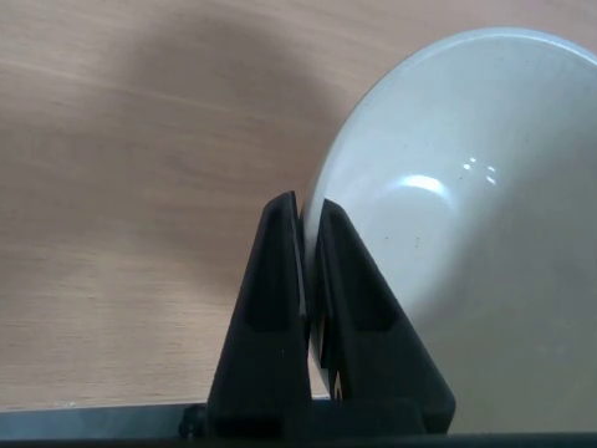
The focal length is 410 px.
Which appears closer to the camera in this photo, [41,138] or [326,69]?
[41,138]

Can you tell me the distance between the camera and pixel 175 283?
0.612 ft

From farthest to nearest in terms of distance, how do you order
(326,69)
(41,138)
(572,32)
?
1. (572,32)
2. (326,69)
3. (41,138)

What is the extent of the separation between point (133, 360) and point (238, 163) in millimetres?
107

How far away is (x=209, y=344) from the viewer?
7.39 inches

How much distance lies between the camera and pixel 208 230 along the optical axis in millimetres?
198

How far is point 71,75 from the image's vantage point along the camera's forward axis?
0.19 meters

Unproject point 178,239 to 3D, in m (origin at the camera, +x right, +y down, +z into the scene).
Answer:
(-0.057, 0.007, 0.191)

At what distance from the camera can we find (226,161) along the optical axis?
21.0cm

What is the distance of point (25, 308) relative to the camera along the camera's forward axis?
158 millimetres

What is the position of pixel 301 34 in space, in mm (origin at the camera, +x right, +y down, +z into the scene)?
(2, -114, 245)

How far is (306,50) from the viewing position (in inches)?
9.60

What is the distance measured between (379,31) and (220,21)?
0.11 meters

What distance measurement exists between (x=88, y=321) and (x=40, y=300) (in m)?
0.02

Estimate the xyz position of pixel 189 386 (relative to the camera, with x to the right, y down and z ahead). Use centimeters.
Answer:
(-4.9, 7.3, 17.9)

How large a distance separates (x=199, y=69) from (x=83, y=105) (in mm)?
62

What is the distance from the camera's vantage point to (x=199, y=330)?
0.19m

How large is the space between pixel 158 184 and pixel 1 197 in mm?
65

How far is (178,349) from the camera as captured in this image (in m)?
0.18

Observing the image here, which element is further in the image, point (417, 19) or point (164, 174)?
point (417, 19)

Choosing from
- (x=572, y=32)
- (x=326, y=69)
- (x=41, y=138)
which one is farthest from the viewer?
(x=572, y=32)

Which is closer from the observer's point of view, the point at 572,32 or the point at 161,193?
the point at 161,193

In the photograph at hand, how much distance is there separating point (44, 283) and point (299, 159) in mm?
138
